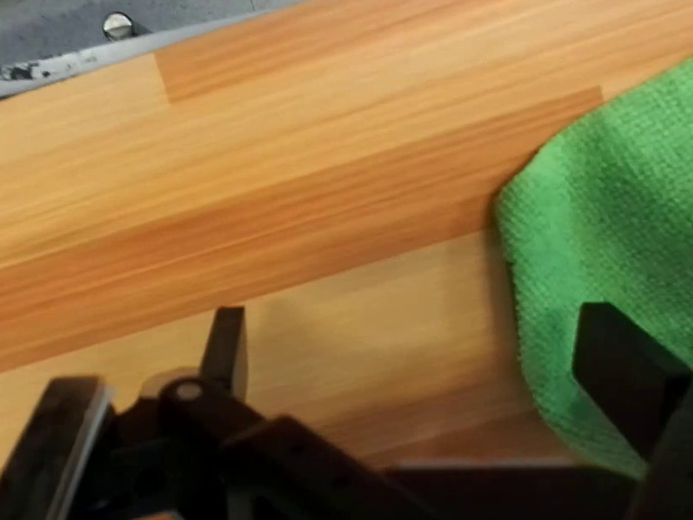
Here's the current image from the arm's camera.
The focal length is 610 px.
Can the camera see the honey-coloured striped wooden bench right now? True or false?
True
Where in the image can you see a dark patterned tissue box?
No dark patterned tissue box in view, so I can't say.
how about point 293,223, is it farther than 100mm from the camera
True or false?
True
